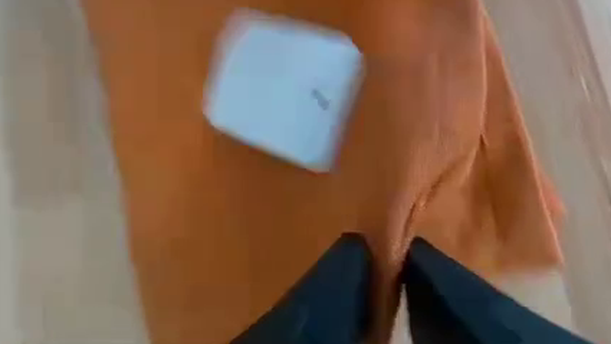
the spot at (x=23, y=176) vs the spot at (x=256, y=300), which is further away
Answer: The spot at (x=23, y=176)
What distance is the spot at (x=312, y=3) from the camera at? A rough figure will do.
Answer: 154 mm
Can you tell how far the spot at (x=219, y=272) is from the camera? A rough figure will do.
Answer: 151 mm
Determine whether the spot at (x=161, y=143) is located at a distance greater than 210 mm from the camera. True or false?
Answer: False
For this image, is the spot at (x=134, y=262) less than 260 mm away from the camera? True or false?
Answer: True
